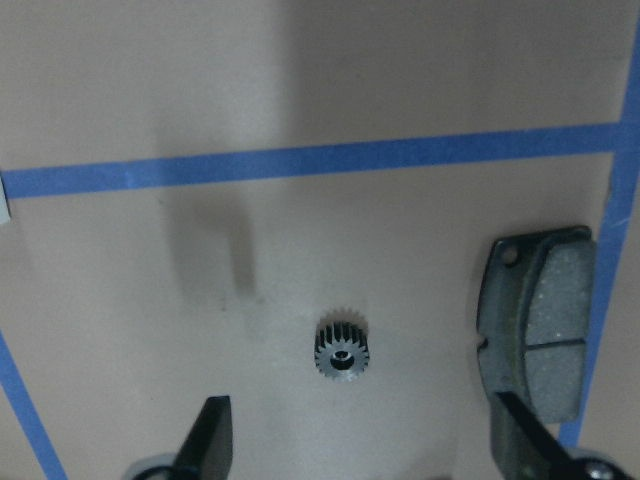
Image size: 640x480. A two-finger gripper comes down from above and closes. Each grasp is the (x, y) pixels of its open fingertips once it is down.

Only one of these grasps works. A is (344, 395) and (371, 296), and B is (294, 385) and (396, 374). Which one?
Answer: A

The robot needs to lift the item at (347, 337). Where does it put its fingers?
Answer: [[288, 351], [395, 341]]

